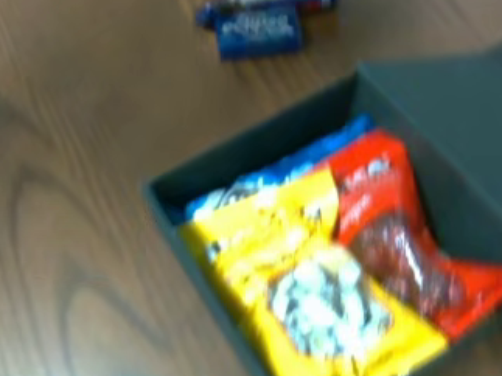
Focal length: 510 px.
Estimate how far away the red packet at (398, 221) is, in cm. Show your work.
Physical span ≈ 14.6 cm
Opposite edges: (334, 155), (487, 314)
Span in the image = √((487 - 334)² + (314 - 155)²) = 221 px
Distance = focal length × physical span / span in the image = 510 × 14.6 / 221 = 33.7 cm
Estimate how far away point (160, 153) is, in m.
0.44
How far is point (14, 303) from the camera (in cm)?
39.6
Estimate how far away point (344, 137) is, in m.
0.38
